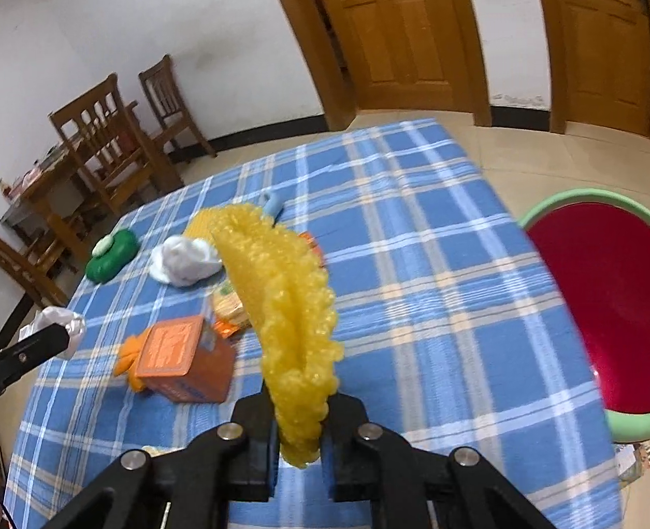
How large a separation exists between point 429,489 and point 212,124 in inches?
99.52

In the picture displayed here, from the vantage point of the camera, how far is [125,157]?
129.9cm

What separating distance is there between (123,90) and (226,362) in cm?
291.2

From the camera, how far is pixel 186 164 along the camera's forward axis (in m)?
2.422

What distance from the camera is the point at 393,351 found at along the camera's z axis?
18.6 cm

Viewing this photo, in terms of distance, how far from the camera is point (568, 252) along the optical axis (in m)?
0.293

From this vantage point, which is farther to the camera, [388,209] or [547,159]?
[547,159]

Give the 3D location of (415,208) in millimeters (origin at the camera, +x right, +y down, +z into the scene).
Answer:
(81, -51, 274)

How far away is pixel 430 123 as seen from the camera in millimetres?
398

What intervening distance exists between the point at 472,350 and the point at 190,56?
92.91 inches

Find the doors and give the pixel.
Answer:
(399, 17)

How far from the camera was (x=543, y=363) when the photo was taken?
5.77 inches

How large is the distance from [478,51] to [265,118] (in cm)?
142.9

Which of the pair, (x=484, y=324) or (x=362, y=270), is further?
(x=362, y=270)

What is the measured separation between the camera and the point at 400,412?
0.157m

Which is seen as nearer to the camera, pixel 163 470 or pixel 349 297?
pixel 163 470

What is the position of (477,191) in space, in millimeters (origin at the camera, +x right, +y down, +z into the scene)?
(142, -69, 266)

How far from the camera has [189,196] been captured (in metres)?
0.455
